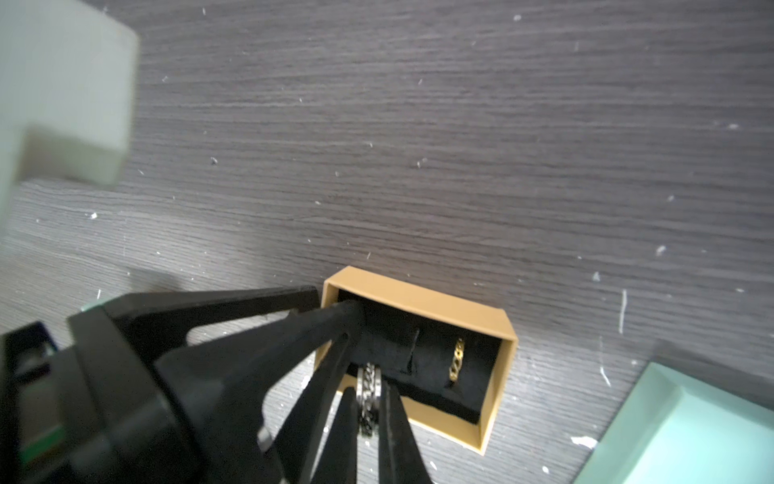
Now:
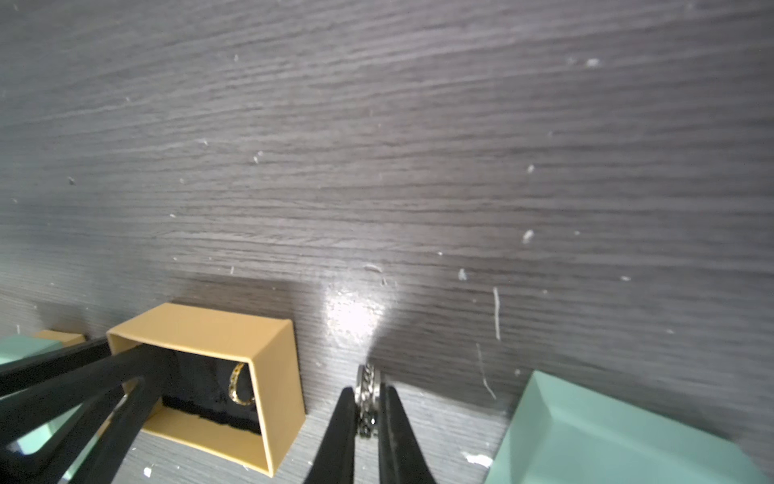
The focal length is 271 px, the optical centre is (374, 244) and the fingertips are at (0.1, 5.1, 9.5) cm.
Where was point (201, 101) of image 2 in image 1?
[375, 111]
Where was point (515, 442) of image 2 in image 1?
[632, 422]
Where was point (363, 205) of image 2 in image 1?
[515, 211]
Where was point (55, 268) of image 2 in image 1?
[167, 238]
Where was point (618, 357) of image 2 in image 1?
[726, 354]
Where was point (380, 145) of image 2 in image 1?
[541, 165]
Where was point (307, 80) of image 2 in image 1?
[484, 108]
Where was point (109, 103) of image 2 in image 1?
[279, 101]
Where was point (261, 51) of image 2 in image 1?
[446, 80]
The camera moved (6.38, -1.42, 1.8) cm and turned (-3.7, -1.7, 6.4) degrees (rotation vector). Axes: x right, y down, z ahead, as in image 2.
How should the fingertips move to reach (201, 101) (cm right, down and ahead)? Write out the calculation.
In image 1: (375, 111)
Lens distortion: small
With the camera's turn undone = (375, 111) rotated by (3.7, 1.7, -6.4) degrees = (367, 89)
Shift in x = 367 - 201 = 166 px
Pixels from centre = 367 - 374 = -7 px
Depth = (focal length * move right - pixels from centre * move ahead) / shift = (271 * 6.38 - (-7) * 1.8) / 166 = (1728.98 - (-12.6)) / 166 = 1741.58 / 166 = 10.5 cm
Right of the camera ~ -6.7 cm
Down from the camera ~ -5.2 cm
From the fingertips = (right, down, depth) - fingertips = (-6.7, -5.2, 10.5) - (0.1, 5.1, 9.5) = (-6.8, -10.3, 1.0) cm
Between the fingers? no
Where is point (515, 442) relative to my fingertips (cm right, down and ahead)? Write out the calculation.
In image 1: (632, 422)
Lens distortion: small
With the camera's turn undone = (632, 422) rotated by (3.7, 1.7, -6.4) degrees = (655, 373)
Shift in x = 655 - 515 = 140 px
Pixels from centre = 655 - 374 = 281 px
Depth = (focal length * move right - pixels from centre * move ahead) / shift = (271 * 6.38 - 281 * 1.8) / 140 = (1728.98 - 505.8) / 140 = 1223.18 / 140 = 8.7 cm
Right of the camera ~ 4.6 cm
Down from the camera ~ 6.0 cm
From the fingertips = (right, down, depth) - fingertips = (4.6, 6.0, 8.7) - (0.1, 5.1, 9.5) = (4.5, 0.9, -0.8) cm
Between the fingers? maybe
